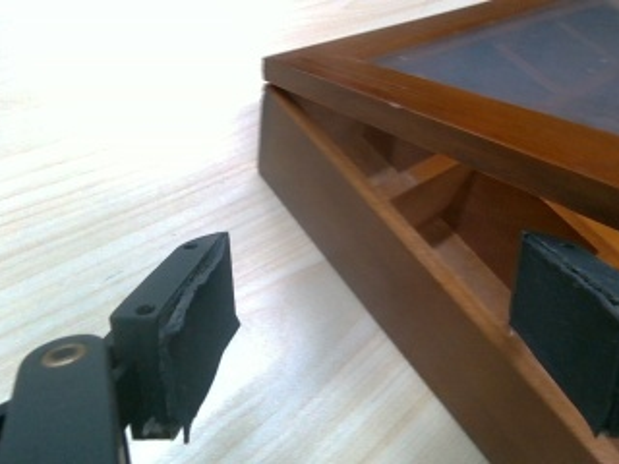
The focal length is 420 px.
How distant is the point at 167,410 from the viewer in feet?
0.215

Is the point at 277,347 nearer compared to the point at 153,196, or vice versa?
the point at 277,347

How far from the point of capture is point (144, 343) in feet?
0.210

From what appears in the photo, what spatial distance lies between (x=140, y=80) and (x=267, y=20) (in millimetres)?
103

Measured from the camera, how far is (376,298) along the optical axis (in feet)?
0.557

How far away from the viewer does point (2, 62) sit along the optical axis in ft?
0.741

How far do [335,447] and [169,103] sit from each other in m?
0.186

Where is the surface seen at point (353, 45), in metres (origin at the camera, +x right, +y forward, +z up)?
(0.021, 0.202, 0.090)

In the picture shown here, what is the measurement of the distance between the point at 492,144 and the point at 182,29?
23.0cm

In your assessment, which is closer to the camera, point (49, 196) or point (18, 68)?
point (49, 196)

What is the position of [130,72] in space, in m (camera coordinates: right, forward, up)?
(-0.098, 0.236, 0.088)

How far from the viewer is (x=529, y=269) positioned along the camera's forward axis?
3.62 inches

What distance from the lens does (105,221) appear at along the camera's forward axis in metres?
0.182

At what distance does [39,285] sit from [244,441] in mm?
97

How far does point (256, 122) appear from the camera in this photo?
0.229 meters

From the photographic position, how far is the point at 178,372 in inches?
2.70

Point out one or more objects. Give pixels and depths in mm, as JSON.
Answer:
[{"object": "box", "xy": [358, 261], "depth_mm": 172}]

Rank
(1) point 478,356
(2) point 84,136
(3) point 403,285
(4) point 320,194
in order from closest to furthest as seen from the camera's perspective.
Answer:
(1) point 478,356, (3) point 403,285, (4) point 320,194, (2) point 84,136
